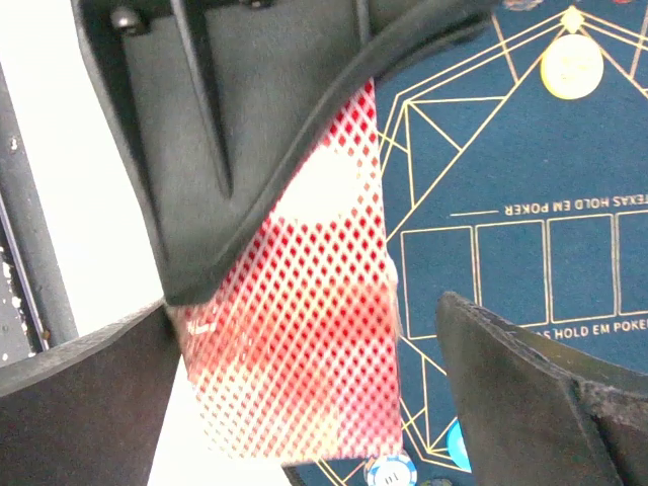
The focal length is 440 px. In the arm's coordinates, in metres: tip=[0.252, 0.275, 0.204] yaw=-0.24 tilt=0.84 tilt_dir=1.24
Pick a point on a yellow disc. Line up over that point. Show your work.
Yellow disc: pixel (571, 65)
Spot straight below the gripper: (309, 301)
Offset right in the image ≈ 0.233 m
Offset up in the image ≈ 0.157 m
Image right, in the arm's axes = (cos(yaw), sin(yaw)) = (cos(-0.24), sin(-0.24)) = (0.971, -0.238)
Image up, in the arm's axes = (-sin(yaw), cos(yaw)) = (0.238, 0.971)
Move = offset right × image right + offset up × image up = 0.233 × (0.971, -0.238) + 0.157 × (0.238, 0.971) = (0.264, 0.097) m
Target = tip + move = (0.252, 0.275) + (0.264, 0.097) = (0.516, 0.372) m
Distance to move = √(0.264² + 0.097²) = 0.281 m
Lined up to begin with (within 0.02 m)? 0.281 ≥ 0.02, so no
